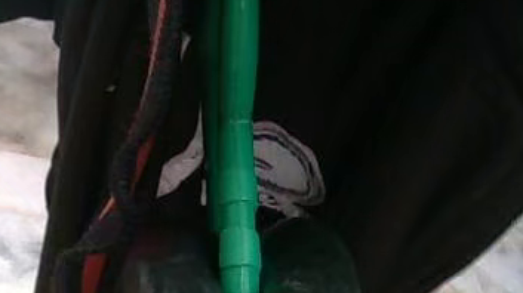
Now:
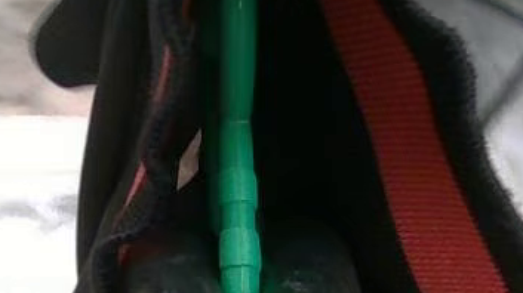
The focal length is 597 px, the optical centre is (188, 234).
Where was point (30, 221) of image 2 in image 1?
[2, 260]
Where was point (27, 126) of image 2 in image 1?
[17, 165]
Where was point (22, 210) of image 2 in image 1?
out of view
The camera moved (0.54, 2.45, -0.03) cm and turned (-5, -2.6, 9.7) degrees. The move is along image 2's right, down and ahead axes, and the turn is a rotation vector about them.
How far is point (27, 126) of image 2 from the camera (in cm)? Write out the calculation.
Match in image 1: (17, 165)
Lens distortion: small
Without the rotation = (17, 165) rotated by (5, 2.6, -9.7) degrees = (30, 141)
Shift in y = 141 - 126 = 15 px
Pixels from centre = 141 - 234 = -93 px
Depth = (focal length * move down - pixels from centre * move ahead) / shift = (597 * 2.45 - (-93) * (-0.03)) / 15 = (1462.65 - 2.79) / 15 = 1459.86 / 15 = 97.3 cm
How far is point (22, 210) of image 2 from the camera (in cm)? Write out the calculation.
Match in image 1: out of view, so can't triangulate
Depth ≈ 91.2 cm
